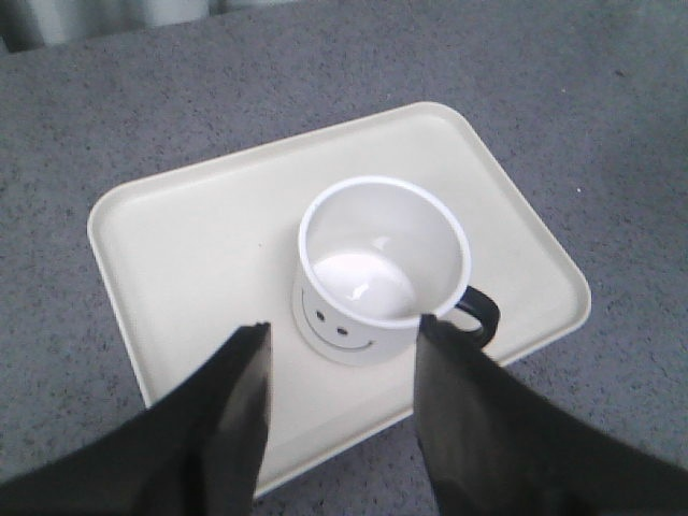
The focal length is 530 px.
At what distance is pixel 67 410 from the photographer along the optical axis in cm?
29.6

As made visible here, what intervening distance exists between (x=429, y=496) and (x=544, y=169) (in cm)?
28.2

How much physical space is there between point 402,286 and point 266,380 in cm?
25.1

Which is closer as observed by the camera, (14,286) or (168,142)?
(14,286)

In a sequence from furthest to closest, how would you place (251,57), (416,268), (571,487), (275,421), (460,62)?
(460,62), (251,57), (416,268), (275,421), (571,487)

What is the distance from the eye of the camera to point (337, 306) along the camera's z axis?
258 millimetres

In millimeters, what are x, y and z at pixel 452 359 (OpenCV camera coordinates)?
(20, 23, 98)

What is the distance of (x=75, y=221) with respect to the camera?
0.355m

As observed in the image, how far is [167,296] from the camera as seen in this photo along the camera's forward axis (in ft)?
1.110

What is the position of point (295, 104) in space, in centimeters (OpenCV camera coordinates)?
(-4.2, -10.9, 44.3)

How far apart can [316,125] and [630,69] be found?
1.130 feet

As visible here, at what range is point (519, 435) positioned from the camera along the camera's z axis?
0.072m

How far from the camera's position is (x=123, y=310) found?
0.321 metres

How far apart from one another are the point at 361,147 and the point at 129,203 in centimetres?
18.0

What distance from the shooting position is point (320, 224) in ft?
1.020

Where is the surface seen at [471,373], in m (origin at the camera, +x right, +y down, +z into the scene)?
(0.022, 0.024, 0.092)

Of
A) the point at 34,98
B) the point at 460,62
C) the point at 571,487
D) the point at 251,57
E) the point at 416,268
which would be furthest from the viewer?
the point at 460,62

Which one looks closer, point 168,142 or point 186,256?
point 186,256

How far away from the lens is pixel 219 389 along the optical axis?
0.282ft

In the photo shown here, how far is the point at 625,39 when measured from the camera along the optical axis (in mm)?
572

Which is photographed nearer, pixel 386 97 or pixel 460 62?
pixel 386 97

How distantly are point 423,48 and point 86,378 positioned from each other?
39.9cm
